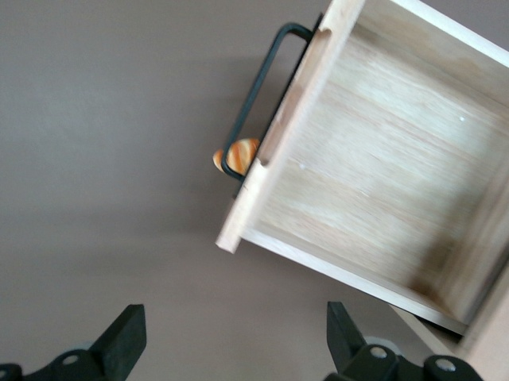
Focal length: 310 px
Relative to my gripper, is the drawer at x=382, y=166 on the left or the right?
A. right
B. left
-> A
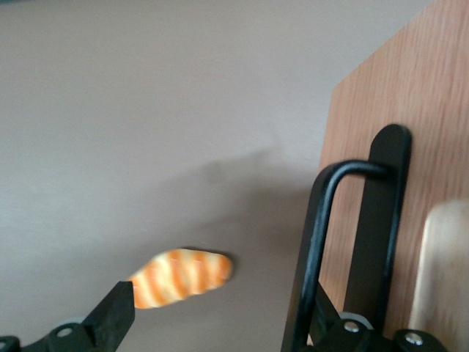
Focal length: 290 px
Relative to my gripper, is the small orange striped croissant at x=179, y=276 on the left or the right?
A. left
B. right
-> A
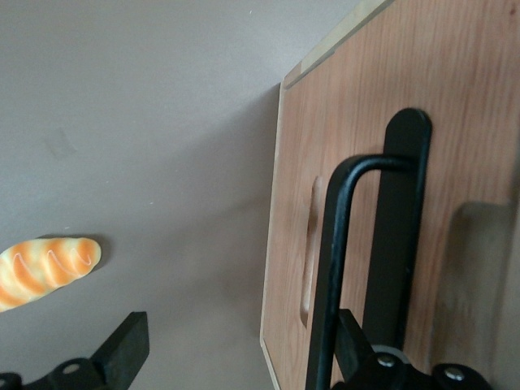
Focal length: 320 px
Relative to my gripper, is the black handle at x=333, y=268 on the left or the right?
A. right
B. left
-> A
